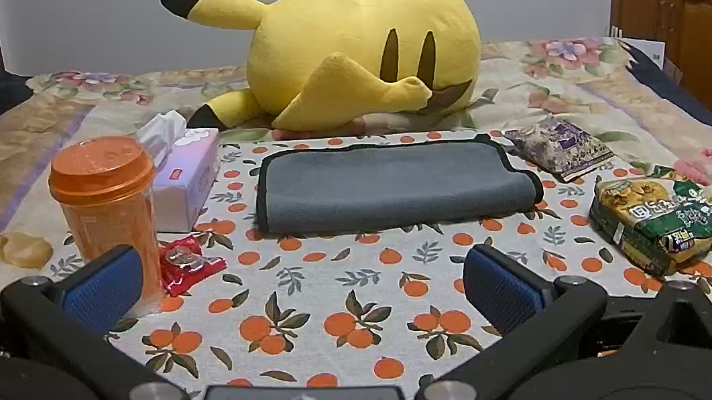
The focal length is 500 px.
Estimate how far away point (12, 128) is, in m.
0.758
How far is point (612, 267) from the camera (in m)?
0.395
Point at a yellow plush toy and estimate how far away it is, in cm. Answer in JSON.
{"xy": [336, 55], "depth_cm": 68.5}
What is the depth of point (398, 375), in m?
0.315
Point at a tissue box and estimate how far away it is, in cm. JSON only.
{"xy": [184, 179], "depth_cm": 49.7}
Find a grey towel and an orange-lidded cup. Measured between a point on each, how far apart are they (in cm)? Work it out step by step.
Grey towel: pixel (355, 188), depth ≈ 54.5 cm
Orange-lidded cup: pixel (98, 179), depth ≈ 32.7 cm
Difference in the image plane ≈ 20.1 cm
Depth difference = 54.5 − 32.7 = 21.8 cm
Distance = √(difference in the image plane² + depth difference²) = √(20.1² + 21.8²) = 29.7 cm
